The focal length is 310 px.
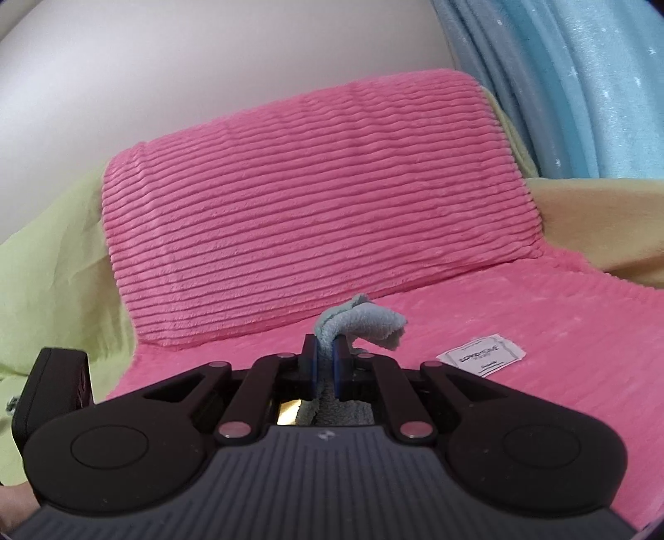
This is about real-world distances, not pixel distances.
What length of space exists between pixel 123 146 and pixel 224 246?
0.49m

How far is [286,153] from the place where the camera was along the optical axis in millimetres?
514

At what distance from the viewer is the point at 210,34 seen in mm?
619

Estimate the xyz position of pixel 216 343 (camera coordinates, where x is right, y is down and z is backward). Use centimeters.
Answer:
(-22.6, 13.0, -57.2)

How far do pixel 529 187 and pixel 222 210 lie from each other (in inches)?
24.02

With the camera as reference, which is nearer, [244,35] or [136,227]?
[136,227]

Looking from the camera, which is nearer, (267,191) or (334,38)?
(267,191)

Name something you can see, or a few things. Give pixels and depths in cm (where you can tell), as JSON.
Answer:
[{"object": "cloth", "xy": [361, 322]}, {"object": "yellow-green sheet", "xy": [50, 266]}, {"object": "white label tag", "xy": [482, 355], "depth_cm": 32.0}, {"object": "pink ribbed cover", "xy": [316, 200], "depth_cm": 52.3}]

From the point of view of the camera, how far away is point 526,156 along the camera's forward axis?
56.3 cm

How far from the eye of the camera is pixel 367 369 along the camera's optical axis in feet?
0.32

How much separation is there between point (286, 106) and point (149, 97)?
442 mm

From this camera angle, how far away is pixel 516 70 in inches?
18.59

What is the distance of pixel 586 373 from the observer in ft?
0.73

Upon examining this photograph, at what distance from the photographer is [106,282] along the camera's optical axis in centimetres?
59.1

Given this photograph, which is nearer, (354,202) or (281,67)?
(354,202)

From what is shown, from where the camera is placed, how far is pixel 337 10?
2.123 feet

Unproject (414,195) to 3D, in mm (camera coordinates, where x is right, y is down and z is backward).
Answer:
(147, -145, -523)

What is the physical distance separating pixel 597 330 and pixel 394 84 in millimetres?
549
